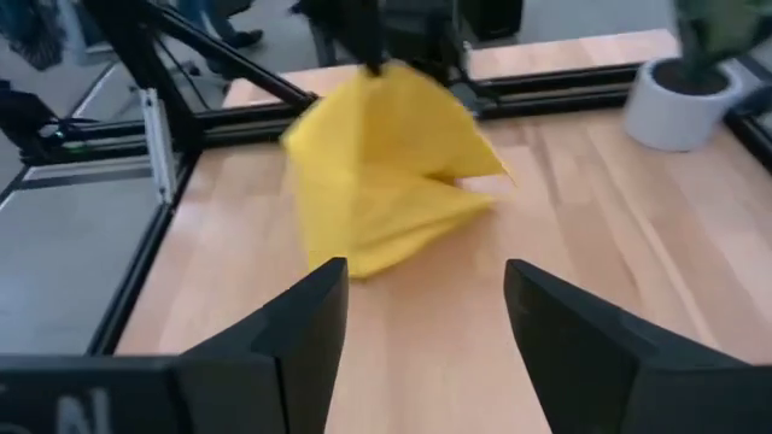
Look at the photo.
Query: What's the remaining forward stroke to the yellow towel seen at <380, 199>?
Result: 10.9 inches
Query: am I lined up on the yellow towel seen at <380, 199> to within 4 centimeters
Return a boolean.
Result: false
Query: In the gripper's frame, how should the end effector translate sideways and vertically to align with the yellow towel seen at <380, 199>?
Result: left: 0.6 inches; down: 2.6 inches
